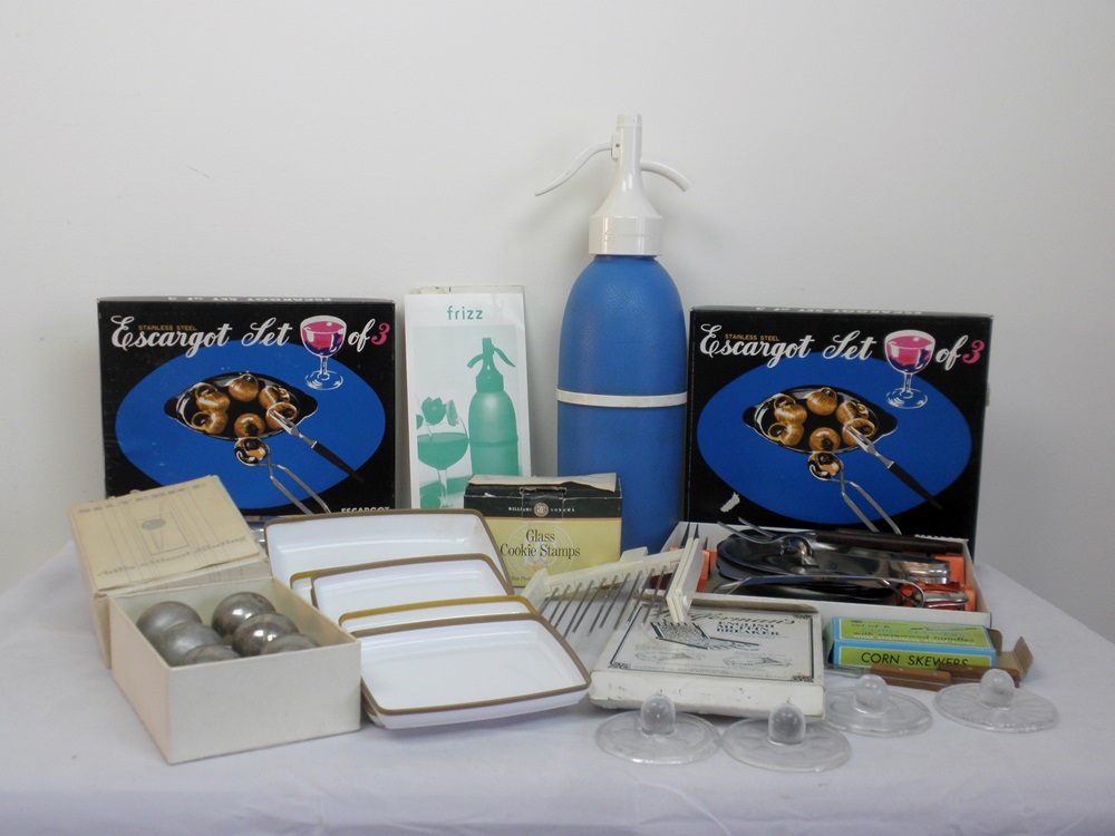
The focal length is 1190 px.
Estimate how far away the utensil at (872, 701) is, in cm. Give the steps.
Endpoints: (825, 706), (931, 713)
True size ≈ 6.5 cm
Size in the image = √((931 − 825)² + (713 − 706)²) = 106 px
Distance from the camera = focal length × true size ÷ size in the image = 1190 × 6.5 ÷ 106 = 73.0 cm
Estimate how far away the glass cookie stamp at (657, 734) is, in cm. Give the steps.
Endpoints: (596, 730), (719, 737)
True size ≈ 7.1 cm
Size in the image = √((719 − 596)² + (737 − 730)²) = 123 px
Distance from the camera = focal length × true size ÷ size in the image = 1190 × 7.1 ÷ 123 = 68.7 cm
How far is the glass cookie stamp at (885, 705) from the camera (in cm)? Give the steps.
Endpoints: (825, 706), (931, 713)
True size ≈ 6.5 cm
Size in the image = √((931 − 825)² + (713 − 706)²) = 106 px
Distance from the camera = focal length × true size ÷ size in the image = 1190 × 6.5 ÷ 106 = 73.0 cm
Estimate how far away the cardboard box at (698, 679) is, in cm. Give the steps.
Endpoints: (596, 660), (824, 676)
True size ≈ 15.6 cm
Size in the image = √((824 − 596)² + (676 − 660)²) = 229 px
Distance from the camera = focal length × true size ÷ size in the image = 1190 × 15.6 ÷ 229 = 81.1 cm
